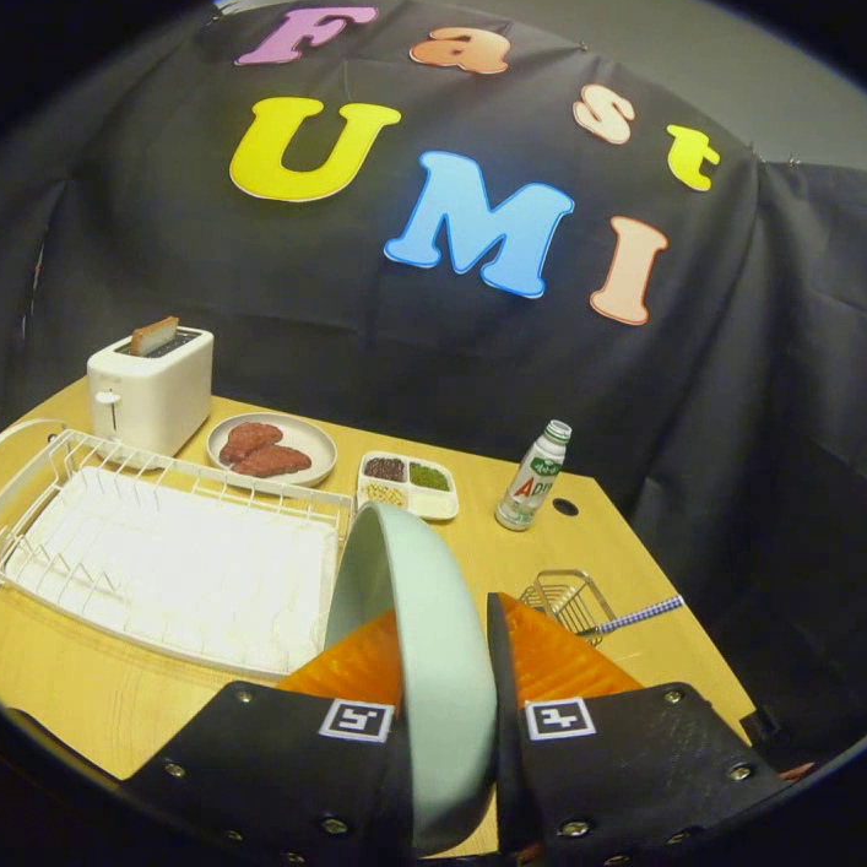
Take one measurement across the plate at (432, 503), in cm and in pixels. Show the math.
Real size ≈ 15.5 cm
Opposite edges: (358, 476), (457, 494)
Size in the image = √((457 - 358)² + (494 - 476)²) = 101 px
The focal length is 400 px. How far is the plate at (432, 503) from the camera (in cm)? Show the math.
Depth = focal length · real size / size in the image = 400 · 15.5 / 101 = 61.4 cm
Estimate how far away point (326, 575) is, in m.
0.395
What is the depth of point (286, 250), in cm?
64.7
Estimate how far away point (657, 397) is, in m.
1.017
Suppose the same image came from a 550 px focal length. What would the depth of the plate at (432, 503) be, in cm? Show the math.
Depth = focal length · real size / size in the image = 550 · 15.5 / 101 = 84.4 cm
